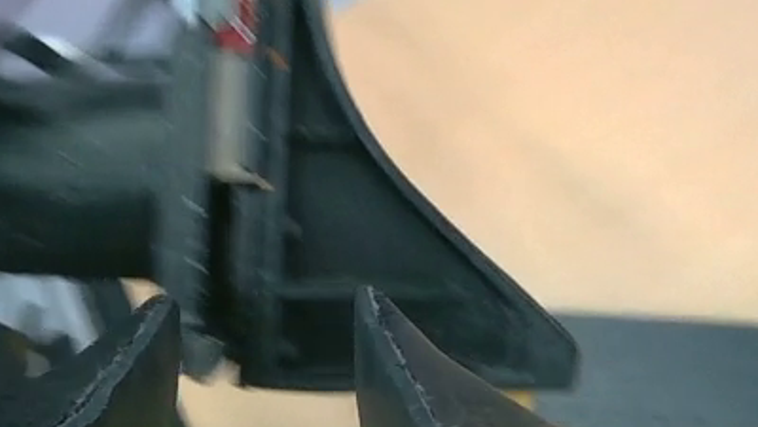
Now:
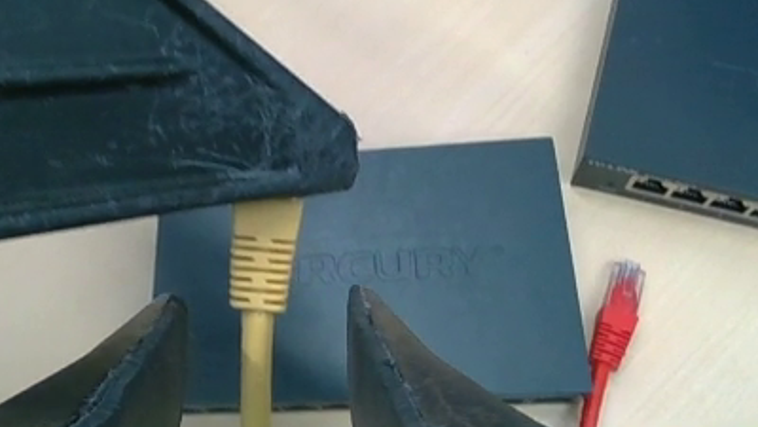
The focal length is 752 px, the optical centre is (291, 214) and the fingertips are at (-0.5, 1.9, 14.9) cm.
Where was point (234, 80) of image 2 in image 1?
[492, 306]
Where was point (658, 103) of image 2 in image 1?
out of view
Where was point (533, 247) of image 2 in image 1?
[738, 426]
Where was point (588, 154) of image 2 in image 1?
out of view
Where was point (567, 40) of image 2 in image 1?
out of view
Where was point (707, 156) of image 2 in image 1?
out of view
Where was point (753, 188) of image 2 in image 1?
out of view
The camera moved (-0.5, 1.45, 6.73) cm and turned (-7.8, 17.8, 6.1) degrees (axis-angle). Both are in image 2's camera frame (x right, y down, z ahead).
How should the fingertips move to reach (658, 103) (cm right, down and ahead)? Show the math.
Same point in image 1: out of view, so can't triangulate
Estimated depth ≈ 29.1 cm
Right of the camera = (x − centre x) × depth ÷ focal length = (658 − 291) × 29.1 ÷ 752 = 14.2 cm
Down from the camera = (y − centre y) × depth ÷ focal length = (103 − 214) × 29.1 ÷ 752 = -4.3 cm
Offset = (right, down, depth) − fingertips = (14.2, -4.3, 29.1) − (-0.5, 1.9, 14.9) = (14.7, -6.2, 14.2) cm
Is that point where the fingertips would close? no
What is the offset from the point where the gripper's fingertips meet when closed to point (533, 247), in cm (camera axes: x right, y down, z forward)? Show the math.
Same point in image 1: (738, 426)
Lens distortion: too large to triangulate
Estimated depth ≈ 27.6 cm
Right of the camera = (x − centre x) × depth ÷ focal length = (533 − 291) × 27.6 ÷ 752 = 8.9 cm
Down from the camera = (y − centre y) × depth ÷ focal length = (247 − 214) × 27.6 ÷ 752 = 1.2 cm
Offset = (right, down, depth) − fingertips = (8.9, 1.2, 27.6) − (-0.5, 1.9, 14.9) = (9.4, -0.7, 12.7) cm
Is that point where the fingertips would close? no
